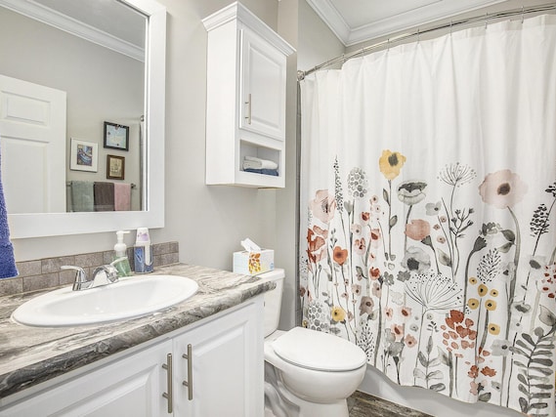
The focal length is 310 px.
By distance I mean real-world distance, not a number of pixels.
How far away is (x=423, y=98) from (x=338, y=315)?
1.36 metres

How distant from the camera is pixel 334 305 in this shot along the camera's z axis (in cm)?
195

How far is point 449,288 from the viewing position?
157 cm

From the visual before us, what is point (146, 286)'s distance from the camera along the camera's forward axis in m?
1.16

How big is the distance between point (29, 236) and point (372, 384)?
193 cm

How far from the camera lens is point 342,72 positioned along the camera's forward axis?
1.90 metres

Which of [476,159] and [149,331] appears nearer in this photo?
[149,331]

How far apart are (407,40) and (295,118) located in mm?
1205

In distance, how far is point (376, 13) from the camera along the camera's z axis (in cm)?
239

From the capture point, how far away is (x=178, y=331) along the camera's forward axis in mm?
869

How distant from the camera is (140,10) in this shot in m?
1.32

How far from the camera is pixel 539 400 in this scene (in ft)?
4.58

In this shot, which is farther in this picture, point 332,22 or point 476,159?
point 332,22

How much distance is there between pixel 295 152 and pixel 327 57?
927 mm

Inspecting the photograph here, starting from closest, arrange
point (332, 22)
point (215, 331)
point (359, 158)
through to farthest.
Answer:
point (215, 331) → point (359, 158) → point (332, 22)

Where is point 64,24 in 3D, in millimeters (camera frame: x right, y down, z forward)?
(-771, -663, 1116)

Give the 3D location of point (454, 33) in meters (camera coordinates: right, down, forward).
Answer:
(0.90, -0.89, 1.55)

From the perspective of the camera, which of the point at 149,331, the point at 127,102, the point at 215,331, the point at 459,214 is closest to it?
the point at 149,331

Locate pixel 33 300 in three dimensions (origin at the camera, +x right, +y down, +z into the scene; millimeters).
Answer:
(-715, 269, 907)

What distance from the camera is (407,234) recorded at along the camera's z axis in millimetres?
1673

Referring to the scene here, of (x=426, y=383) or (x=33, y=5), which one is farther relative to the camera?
(x=426, y=383)

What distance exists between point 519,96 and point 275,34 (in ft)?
4.10

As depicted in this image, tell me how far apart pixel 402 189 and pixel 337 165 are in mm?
424
